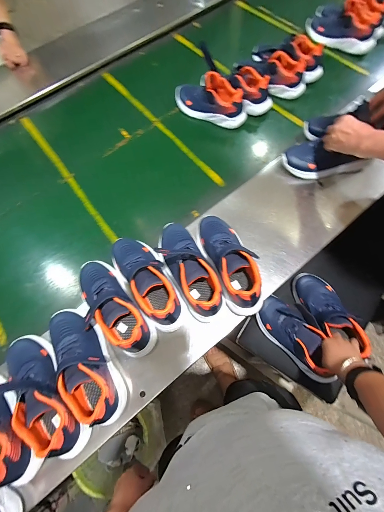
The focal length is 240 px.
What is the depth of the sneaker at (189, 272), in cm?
54.4
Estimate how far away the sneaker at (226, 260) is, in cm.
54.8
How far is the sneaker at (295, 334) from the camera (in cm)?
61.7
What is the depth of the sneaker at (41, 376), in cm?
45.8
